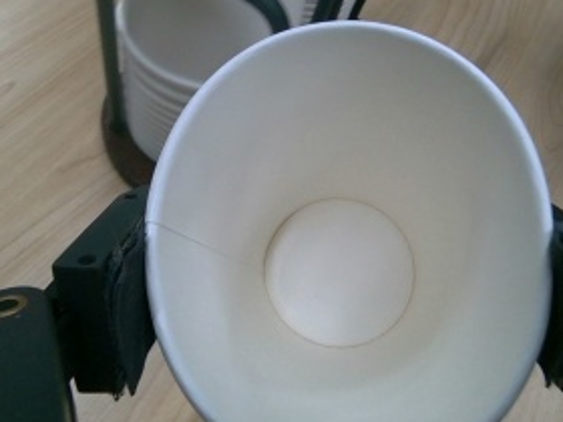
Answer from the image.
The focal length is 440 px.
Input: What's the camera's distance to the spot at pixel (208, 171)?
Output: About 4 inches.
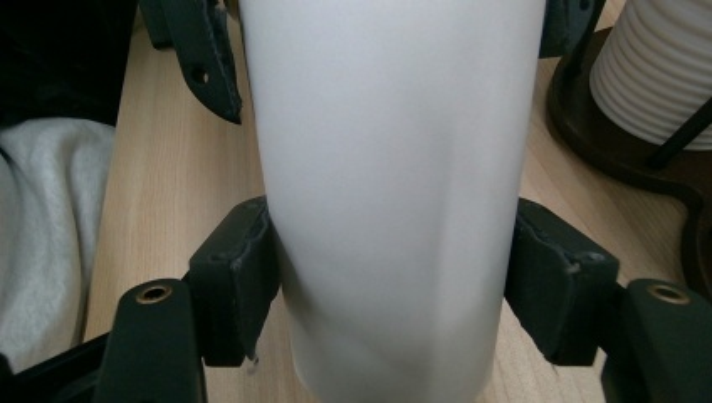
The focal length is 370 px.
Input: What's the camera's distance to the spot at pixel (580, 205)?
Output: About 7 inches.
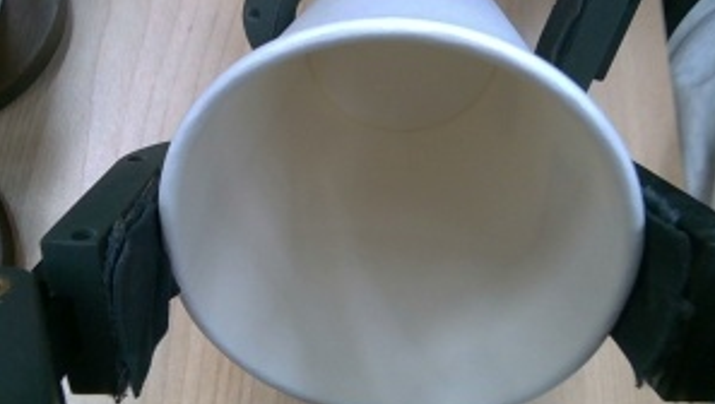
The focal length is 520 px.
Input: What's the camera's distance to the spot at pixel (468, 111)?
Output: About 6 inches.
